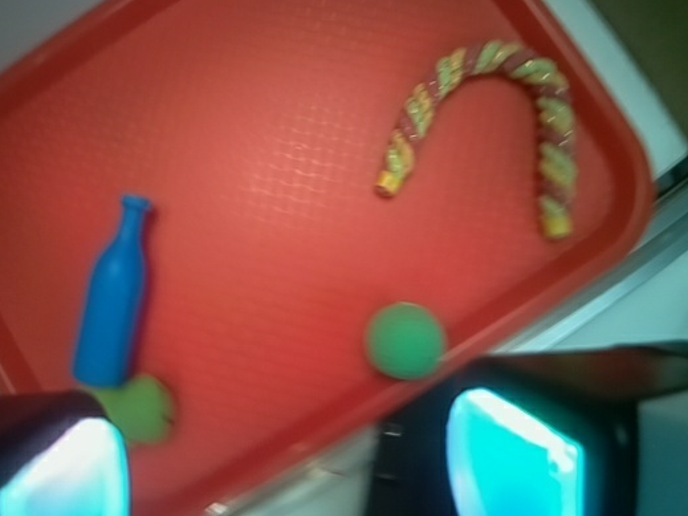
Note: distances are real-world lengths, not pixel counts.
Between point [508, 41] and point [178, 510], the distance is 13.8in.
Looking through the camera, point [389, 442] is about 10.4in away.
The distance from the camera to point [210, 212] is 10.2in.
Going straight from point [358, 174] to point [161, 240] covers 5.0in.
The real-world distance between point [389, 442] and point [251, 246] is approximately 5.6in.
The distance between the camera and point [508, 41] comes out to 10.8in.
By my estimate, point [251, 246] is 10.3in from the camera.
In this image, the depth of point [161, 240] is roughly 10.2in.
